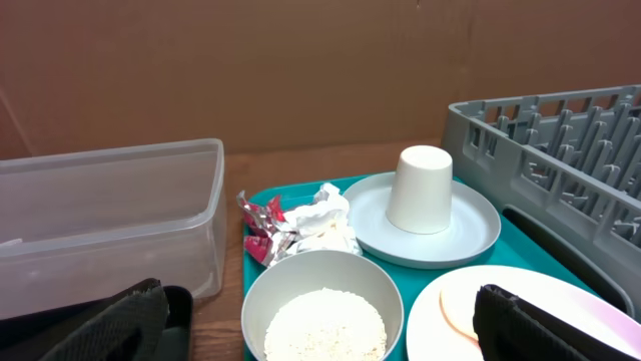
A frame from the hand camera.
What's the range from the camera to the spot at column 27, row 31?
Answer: 19.8 in
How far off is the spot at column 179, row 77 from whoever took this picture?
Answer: 21.7 in
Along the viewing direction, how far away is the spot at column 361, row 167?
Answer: 21.4 in
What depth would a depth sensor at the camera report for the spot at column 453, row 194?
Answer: 17.2 in
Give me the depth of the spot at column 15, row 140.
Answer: 22.8 in
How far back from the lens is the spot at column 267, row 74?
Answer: 22.2 in
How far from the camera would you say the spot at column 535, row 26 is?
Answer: 22.6 in
